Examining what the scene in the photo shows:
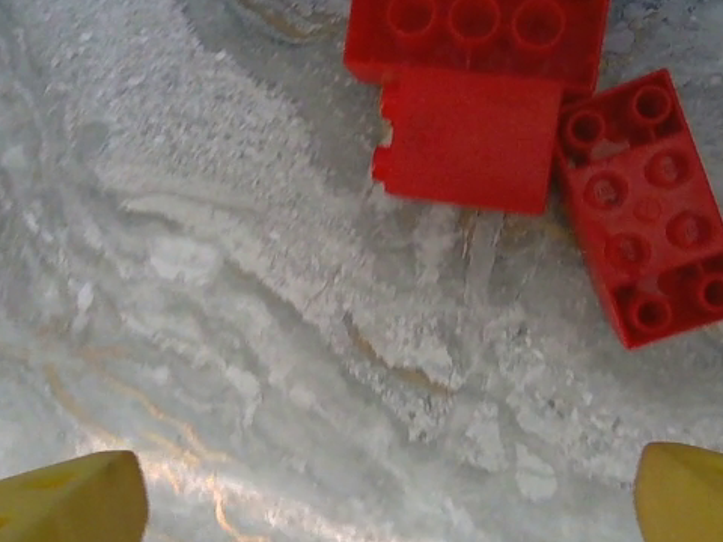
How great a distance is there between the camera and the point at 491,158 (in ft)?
0.450

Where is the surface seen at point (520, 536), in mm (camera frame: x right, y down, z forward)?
(47, 78, 173)

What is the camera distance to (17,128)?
0.646 ft

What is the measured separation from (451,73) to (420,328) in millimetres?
74

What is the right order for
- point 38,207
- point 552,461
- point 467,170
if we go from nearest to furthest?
point 467,170 → point 552,461 → point 38,207

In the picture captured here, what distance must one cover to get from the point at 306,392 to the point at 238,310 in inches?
1.29

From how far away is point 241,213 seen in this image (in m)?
0.183

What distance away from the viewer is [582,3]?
0.140 meters

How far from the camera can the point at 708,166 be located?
0.156m

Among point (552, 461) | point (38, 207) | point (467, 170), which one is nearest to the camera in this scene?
point (467, 170)

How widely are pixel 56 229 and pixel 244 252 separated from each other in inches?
2.60

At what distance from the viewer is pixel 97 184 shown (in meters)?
0.192

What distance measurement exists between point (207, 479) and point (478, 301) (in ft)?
0.339

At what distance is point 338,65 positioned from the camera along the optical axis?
0.174 meters

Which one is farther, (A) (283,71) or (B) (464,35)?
(A) (283,71)

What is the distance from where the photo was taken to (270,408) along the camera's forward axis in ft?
0.609

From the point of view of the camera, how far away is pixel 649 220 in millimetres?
142

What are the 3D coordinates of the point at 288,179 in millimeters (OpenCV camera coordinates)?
(-22, -28, 180)

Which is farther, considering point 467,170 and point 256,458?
point 256,458

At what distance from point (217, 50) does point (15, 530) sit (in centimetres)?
14.9

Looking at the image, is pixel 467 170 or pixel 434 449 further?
pixel 434 449

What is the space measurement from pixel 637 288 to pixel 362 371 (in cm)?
8.1

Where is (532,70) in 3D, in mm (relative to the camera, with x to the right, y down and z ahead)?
(43, -51, 145)
